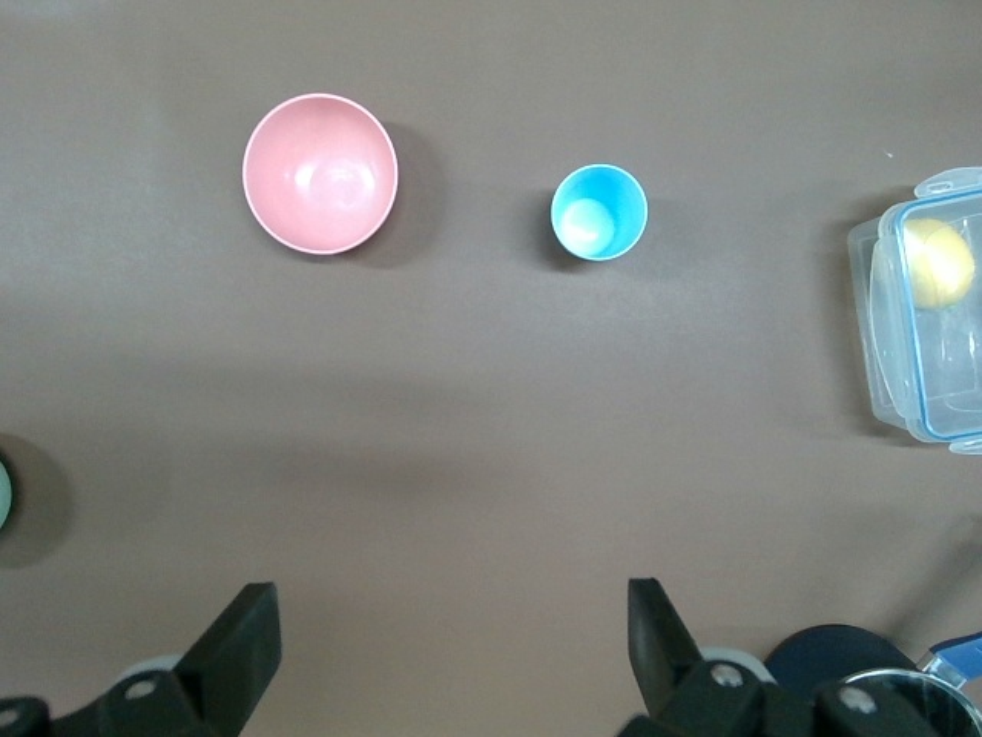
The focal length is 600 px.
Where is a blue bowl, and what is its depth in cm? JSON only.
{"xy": [599, 203], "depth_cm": 54.4}
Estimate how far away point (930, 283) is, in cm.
50.2
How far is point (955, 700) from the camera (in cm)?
50.0
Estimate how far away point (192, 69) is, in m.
0.55
